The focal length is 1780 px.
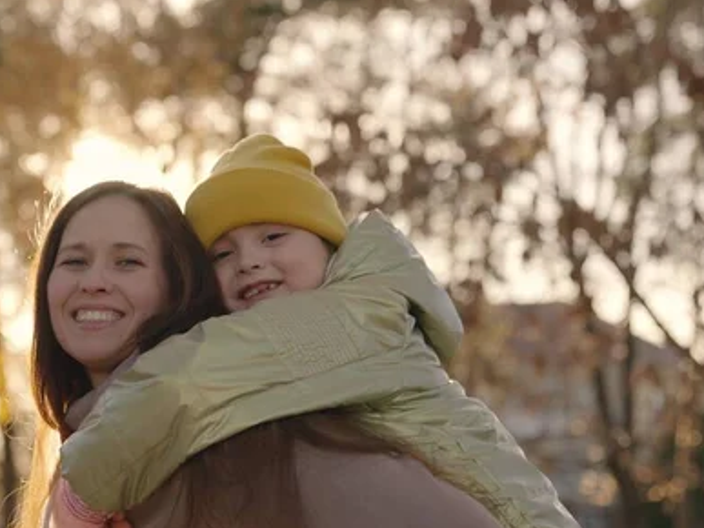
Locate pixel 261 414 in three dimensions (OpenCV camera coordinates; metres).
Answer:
(-0.15, 0.26, 3.03)

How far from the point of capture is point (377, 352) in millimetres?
3201

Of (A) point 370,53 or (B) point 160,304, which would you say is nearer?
(B) point 160,304

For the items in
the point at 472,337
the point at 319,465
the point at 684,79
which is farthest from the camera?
the point at 472,337

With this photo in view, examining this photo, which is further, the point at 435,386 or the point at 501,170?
the point at 501,170

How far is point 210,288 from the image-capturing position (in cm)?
350

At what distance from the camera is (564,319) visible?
49.3ft

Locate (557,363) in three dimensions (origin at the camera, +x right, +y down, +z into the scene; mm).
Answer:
(1883, 909, 16430)

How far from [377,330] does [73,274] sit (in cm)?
67

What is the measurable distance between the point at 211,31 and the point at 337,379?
14257 mm

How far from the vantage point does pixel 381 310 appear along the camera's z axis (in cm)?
326

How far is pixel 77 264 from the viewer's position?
3.55 meters

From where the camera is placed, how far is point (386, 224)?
3596mm

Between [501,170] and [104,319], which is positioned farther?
[501,170]

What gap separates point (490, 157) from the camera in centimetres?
1072

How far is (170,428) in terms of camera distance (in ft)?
9.90

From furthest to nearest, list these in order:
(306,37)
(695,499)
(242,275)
(695,499)
(306,37)
(242,275)

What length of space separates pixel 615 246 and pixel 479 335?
6.06 meters

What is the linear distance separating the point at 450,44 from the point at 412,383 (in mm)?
7191

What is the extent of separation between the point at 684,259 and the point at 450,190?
3.41 m

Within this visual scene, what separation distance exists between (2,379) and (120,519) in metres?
13.1

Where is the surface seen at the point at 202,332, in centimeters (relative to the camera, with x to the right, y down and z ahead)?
(-26, 12, 312)

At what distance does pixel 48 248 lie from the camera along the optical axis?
3.68 metres
